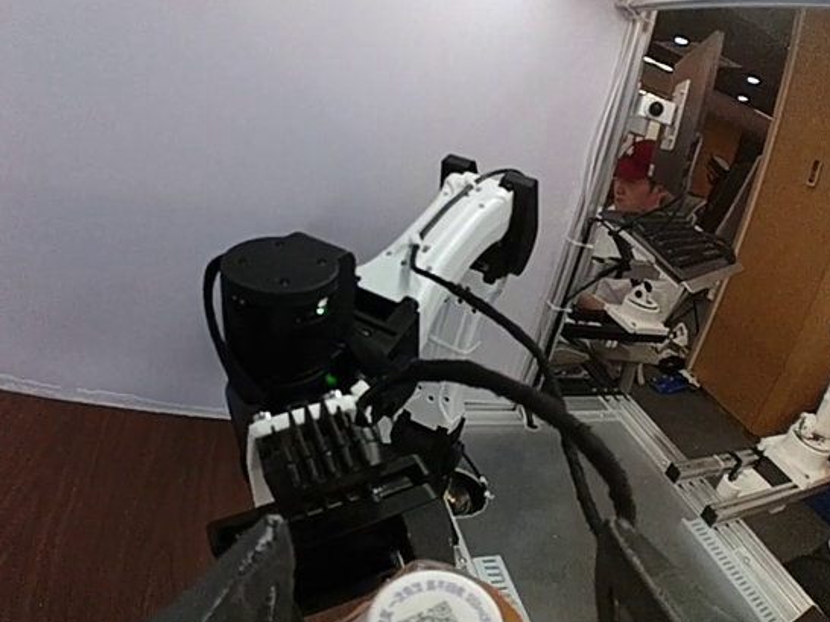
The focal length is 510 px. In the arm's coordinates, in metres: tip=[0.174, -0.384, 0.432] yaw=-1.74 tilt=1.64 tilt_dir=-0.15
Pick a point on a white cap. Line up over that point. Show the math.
White cap: pixel (427, 596)
Going straight down, the gripper lands at: (439, 561)
Offset right in the picture ~ -0.001 m
Offset up in the picture ~ -0.009 m
Picture right, in the arm's axes = (cos(yaw), sin(yaw)) = (cos(-1.74), sin(-1.74)) = (-0.168, -0.986)
Picture up, in the arm's axes = (-sin(yaw), cos(yaw)) = (0.986, -0.168)
Move = offset right * picture right + offset up * picture up = -0.001 * (-0.168, -0.986) + (-0.009) * (0.986, -0.168) = (-0.009, 0.002) m
New position = tip + move = (0.174, -0.384) + (-0.009, 0.002) = (0.165, -0.382) m
Distance to move = sqrt((-0.009)**2 + 0.002**2) = 0.009 m
Lined up to begin with (within 0.02 m)? 0.009 < 0.02, so yes
